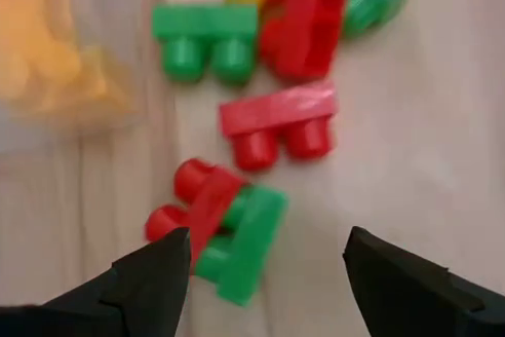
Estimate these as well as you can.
which way does the long green block at column 231, row 264 move in the image to get to the glossy studded red block at column 287, row 114, up or down? -> Up
Horizontally speaking, would a leftward step take the gripper away from the long green block at column 231, row 264? -> Nope
Which horizontal direction in the frame should the gripper slide to line up with the glossy studded red block at column 287, row 114? -> Right
With a forward move of 200 mm, do the fingertips end up beyond where they'd be level with the glossy studded red block at column 287, row 114? -> Yep
